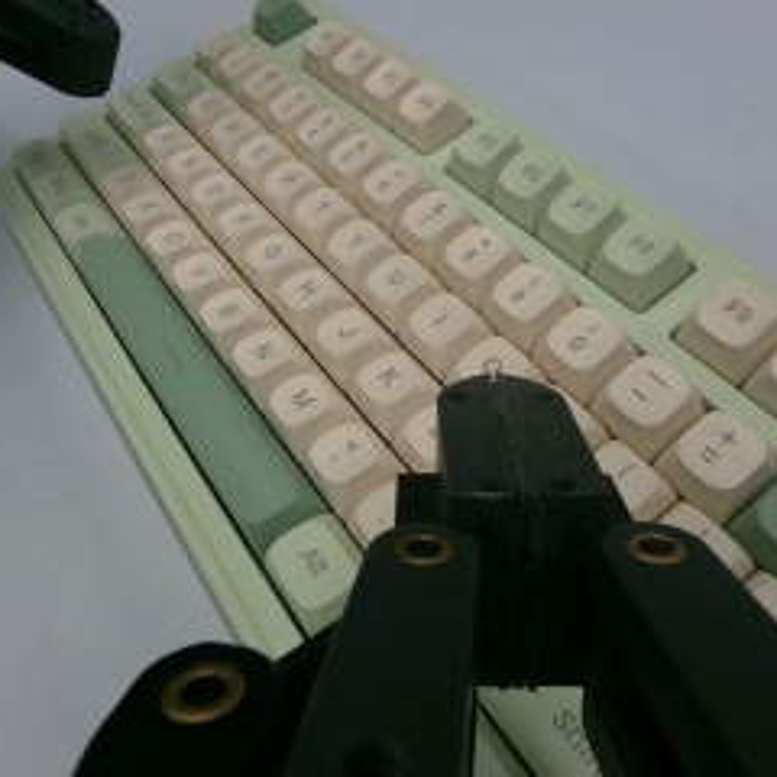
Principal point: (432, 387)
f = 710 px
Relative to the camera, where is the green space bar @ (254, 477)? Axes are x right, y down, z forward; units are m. [-0.039, 0.020, 0.153]
